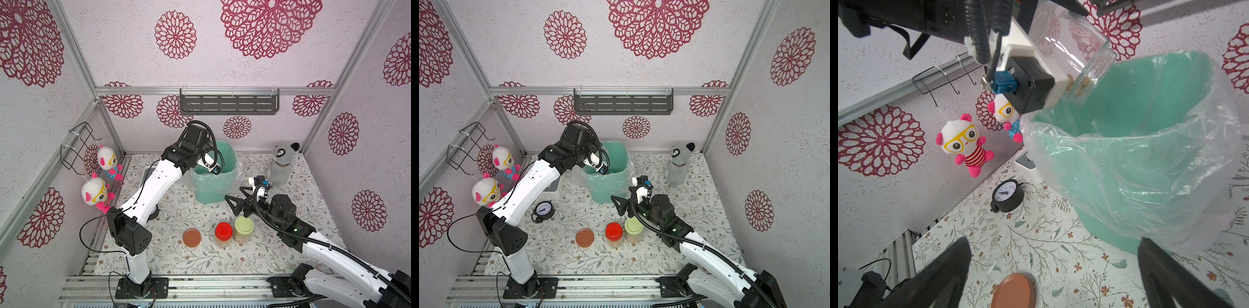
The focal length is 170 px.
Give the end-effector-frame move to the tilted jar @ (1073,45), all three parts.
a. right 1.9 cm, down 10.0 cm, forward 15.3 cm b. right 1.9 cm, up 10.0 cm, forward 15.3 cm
b
